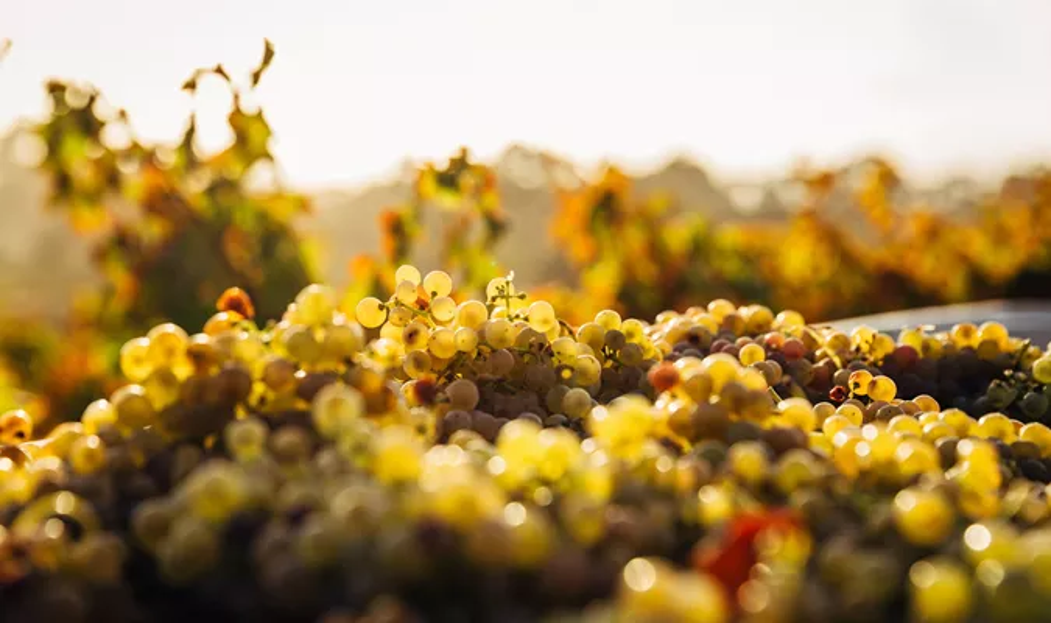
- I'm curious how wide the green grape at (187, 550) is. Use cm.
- 1.4 cm
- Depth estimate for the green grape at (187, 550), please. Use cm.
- 30.3 cm
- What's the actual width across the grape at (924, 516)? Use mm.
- 14 mm
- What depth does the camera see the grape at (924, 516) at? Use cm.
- 31.8 cm
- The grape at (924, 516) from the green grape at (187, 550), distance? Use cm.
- 15.6 cm
